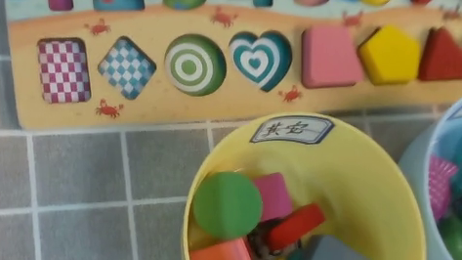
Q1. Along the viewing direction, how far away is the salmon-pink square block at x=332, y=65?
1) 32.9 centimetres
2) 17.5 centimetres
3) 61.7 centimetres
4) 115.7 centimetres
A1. 1

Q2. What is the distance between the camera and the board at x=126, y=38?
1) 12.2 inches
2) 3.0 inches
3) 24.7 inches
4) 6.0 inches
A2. 1

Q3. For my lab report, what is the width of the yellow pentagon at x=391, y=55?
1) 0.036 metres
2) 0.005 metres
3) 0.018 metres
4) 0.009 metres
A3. 1

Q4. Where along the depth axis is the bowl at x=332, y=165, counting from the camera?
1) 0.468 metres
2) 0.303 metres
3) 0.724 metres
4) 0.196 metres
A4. 2

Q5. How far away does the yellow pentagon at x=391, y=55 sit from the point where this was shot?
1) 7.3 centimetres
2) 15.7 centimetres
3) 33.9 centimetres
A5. 3

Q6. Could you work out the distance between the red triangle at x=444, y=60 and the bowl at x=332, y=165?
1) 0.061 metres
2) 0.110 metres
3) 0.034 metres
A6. 2

